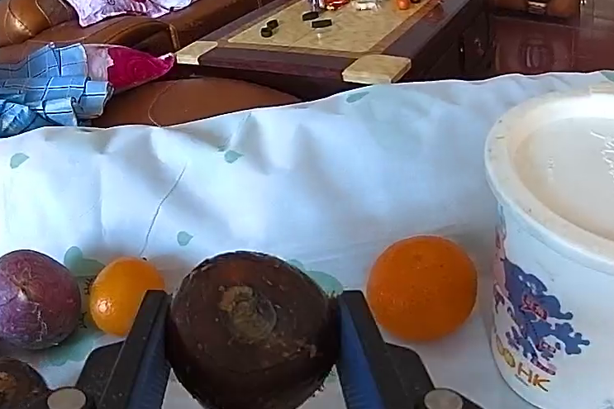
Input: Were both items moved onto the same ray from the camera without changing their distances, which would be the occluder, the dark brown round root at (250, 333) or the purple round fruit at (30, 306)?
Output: The dark brown round root
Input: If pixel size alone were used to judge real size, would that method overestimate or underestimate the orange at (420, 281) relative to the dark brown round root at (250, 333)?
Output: Underestimate
